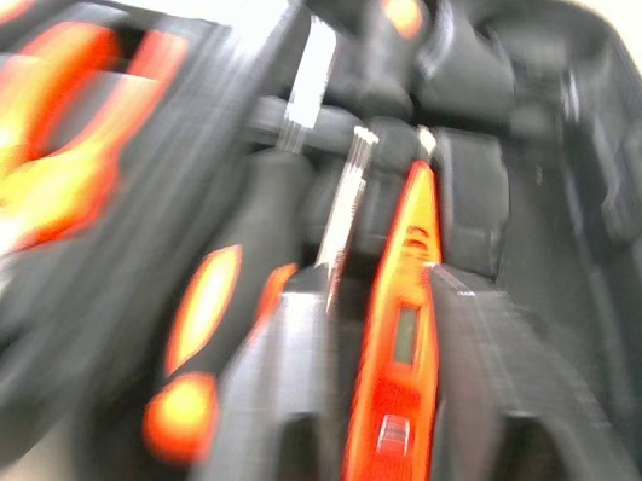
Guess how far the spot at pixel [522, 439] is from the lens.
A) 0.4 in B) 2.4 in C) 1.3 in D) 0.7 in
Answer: B
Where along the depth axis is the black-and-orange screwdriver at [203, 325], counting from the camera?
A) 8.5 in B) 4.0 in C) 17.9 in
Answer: B
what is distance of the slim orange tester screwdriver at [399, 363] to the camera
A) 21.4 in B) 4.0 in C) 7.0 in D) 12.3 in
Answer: B
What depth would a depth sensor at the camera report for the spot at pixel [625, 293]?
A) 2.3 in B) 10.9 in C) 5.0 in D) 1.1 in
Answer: C
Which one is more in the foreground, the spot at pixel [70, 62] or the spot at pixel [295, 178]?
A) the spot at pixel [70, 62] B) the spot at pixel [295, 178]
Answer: B
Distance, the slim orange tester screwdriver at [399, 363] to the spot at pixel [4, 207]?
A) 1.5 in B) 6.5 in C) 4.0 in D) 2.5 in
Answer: C
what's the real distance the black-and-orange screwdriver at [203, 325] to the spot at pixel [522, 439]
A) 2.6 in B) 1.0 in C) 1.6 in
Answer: A
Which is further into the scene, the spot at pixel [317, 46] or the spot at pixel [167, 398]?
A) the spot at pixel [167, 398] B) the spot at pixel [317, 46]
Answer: B
